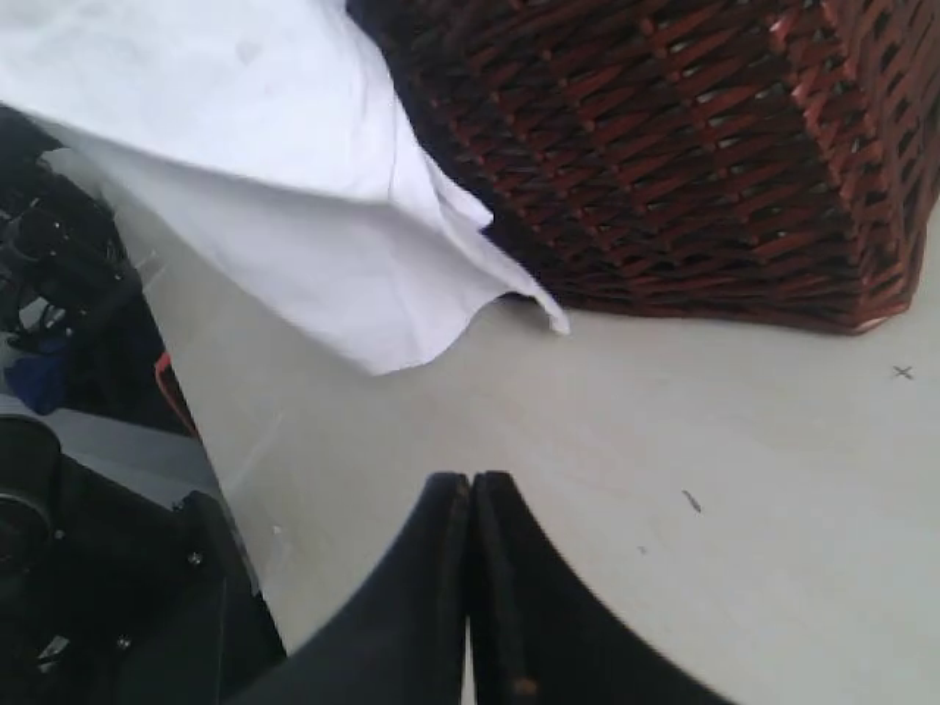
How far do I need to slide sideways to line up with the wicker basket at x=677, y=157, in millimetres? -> 92 mm right or so.
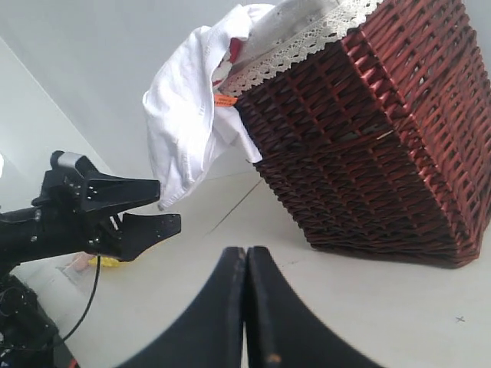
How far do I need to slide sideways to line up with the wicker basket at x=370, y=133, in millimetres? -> 145 mm right or so.
